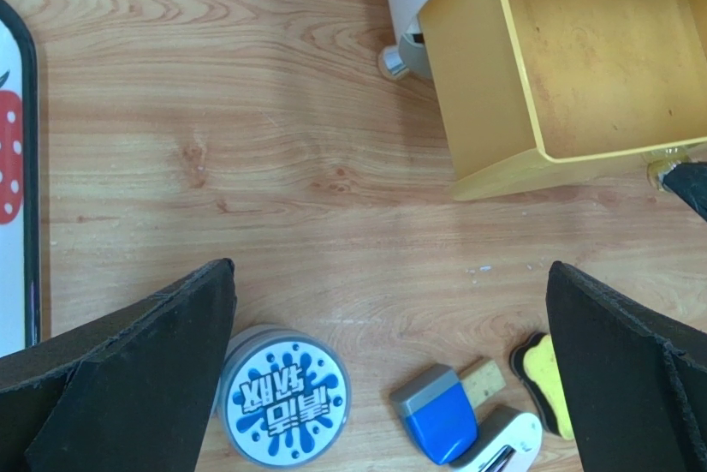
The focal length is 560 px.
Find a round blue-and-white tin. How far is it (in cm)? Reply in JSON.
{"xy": [284, 395], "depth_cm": 26.9}
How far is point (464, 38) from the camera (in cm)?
25.0
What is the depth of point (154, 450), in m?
0.098
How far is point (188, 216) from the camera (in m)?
0.328
